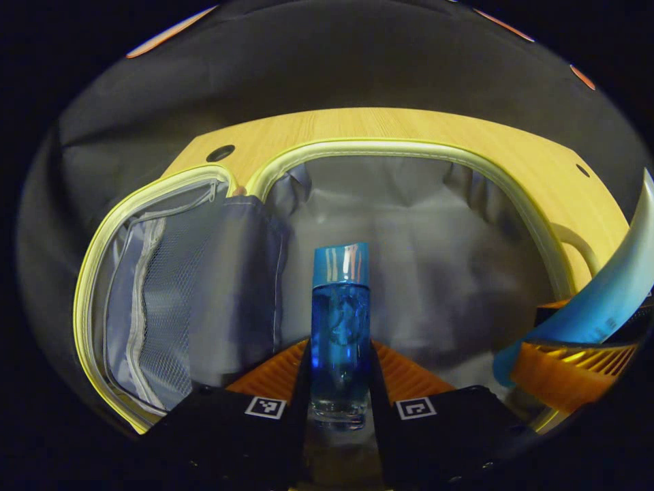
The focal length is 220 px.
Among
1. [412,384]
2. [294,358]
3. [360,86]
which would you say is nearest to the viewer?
[412,384]

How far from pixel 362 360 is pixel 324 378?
0.085ft

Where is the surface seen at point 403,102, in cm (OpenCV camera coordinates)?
(14.3, -32.1, 32.2)

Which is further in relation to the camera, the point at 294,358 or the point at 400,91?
the point at 400,91

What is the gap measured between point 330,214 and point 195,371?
188 millimetres

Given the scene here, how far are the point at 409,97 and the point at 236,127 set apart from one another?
1.176 ft

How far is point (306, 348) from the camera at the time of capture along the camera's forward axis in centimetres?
12.6

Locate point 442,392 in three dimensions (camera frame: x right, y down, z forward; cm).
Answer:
(5.0, 7.4, 6.5)

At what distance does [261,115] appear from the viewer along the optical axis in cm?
35.5

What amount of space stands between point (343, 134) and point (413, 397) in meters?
0.40

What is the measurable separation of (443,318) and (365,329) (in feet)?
0.28

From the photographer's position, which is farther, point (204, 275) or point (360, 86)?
point (360, 86)

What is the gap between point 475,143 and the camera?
1.057ft

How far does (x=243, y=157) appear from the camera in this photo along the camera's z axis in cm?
33.6

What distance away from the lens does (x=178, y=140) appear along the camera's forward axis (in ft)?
1.21

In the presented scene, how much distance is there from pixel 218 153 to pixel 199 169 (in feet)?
0.64

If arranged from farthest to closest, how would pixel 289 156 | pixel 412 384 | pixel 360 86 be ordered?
pixel 360 86
pixel 289 156
pixel 412 384

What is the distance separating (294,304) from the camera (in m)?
0.18

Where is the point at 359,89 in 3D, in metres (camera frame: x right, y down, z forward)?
(0.052, -0.324, 0.298)

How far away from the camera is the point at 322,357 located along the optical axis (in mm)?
115

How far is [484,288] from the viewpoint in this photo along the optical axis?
0.17 m

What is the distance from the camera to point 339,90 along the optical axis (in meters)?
0.30

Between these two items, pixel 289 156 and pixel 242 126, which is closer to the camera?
pixel 289 156
